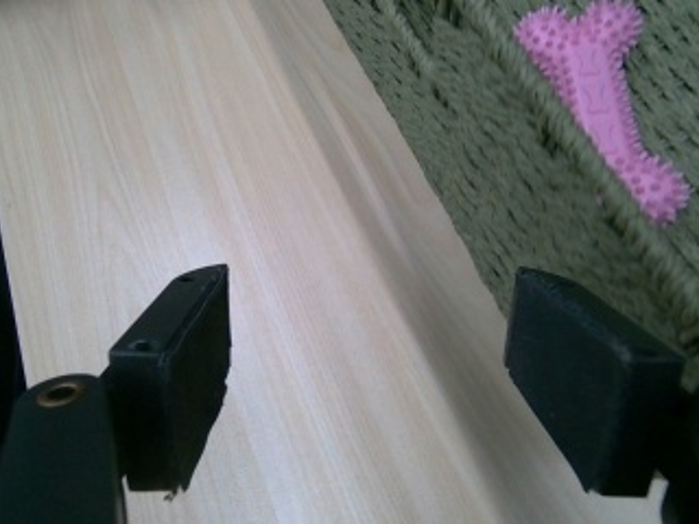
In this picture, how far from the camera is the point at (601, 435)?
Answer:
Its depth is about 0.074 m.
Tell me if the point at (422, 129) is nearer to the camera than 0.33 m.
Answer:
yes
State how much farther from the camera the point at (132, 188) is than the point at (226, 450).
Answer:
0.054 m farther.
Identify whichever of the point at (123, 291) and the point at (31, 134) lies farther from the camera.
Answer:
The point at (31, 134) is the farther one.
